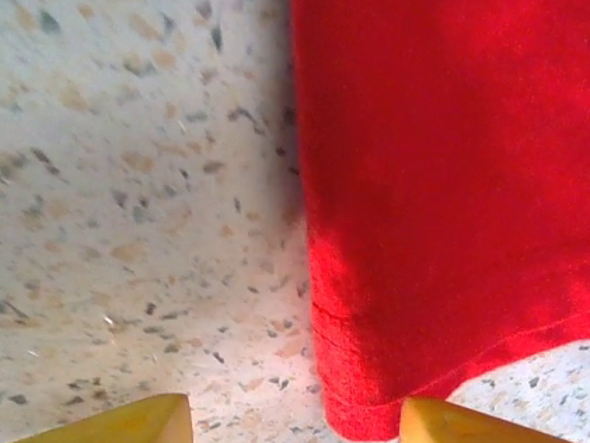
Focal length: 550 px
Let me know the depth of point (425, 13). Approximately 8.0cm.
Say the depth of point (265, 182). Approximately 8.6cm.
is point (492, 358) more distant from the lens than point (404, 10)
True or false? True.
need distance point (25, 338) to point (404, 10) Approximately 7.6cm.
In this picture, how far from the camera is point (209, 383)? Approximately 10.2cm.
